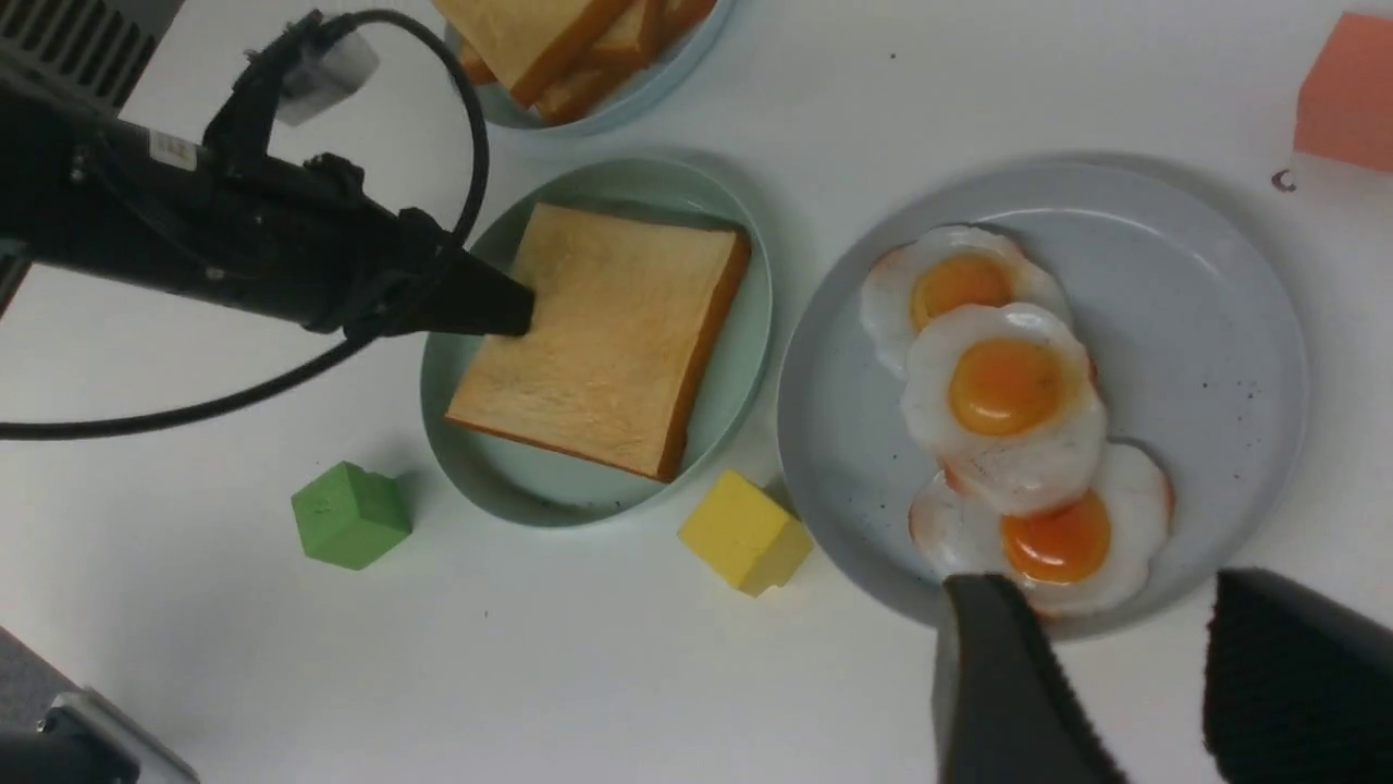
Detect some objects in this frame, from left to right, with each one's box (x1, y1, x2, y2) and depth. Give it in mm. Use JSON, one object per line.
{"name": "green cube", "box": [292, 462, 411, 571], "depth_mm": 456}
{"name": "green plate", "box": [421, 159, 774, 527], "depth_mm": 462}
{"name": "light blue plate", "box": [445, 0, 737, 138], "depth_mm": 497}
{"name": "bread slice", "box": [446, 205, 751, 482], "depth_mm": 449}
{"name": "bread slice", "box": [459, 40, 497, 86], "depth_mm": 537}
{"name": "bread slice", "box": [534, 69, 633, 125], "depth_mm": 514}
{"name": "yellow cube", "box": [679, 471, 813, 597], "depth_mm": 371}
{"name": "gray plate", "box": [778, 162, 1308, 639], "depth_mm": 355}
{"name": "fried egg", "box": [861, 225, 1072, 379], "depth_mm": 395}
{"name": "fried egg", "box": [901, 304, 1107, 515], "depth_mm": 355}
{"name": "fried egg", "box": [910, 444, 1174, 617], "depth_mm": 340}

